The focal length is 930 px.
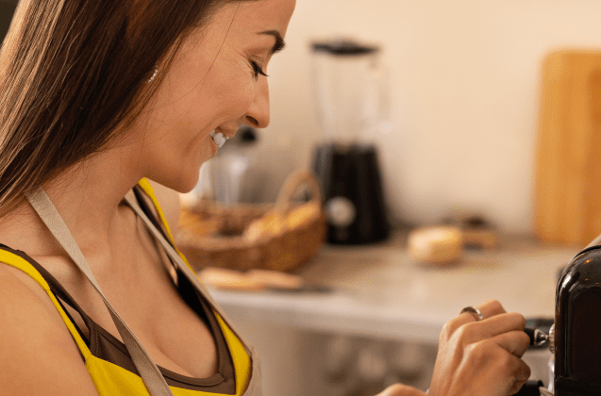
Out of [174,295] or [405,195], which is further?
[405,195]

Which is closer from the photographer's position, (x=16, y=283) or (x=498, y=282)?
(x=16, y=283)

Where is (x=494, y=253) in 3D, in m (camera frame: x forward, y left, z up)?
(2.17, -0.46, -0.13)

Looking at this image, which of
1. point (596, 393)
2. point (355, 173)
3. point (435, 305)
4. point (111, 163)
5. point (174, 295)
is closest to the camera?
point (596, 393)

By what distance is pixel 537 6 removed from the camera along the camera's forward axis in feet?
7.04

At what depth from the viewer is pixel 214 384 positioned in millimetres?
950

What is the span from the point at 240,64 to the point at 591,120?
1.47 metres

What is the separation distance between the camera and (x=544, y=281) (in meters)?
1.94

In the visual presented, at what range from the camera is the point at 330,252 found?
2.26 m

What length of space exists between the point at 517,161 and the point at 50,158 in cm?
163

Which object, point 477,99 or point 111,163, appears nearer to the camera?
point 111,163

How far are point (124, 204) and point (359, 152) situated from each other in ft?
4.08

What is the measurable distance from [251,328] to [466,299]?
0.56 metres

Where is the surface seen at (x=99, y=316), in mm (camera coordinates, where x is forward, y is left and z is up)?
(868, 183, -108)

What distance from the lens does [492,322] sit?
836 mm

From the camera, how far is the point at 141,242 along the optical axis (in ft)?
3.48

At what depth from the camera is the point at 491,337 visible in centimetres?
83

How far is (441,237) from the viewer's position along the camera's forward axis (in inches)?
81.8

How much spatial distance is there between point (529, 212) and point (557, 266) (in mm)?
258

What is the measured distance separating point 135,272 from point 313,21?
1509 mm

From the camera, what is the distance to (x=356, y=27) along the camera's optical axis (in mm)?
2366

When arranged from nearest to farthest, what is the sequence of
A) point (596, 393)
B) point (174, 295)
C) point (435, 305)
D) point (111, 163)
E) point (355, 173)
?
point (596, 393) < point (111, 163) < point (174, 295) < point (435, 305) < point (355, 173)

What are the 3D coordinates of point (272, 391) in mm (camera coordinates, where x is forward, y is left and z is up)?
(2305, 69, -476)
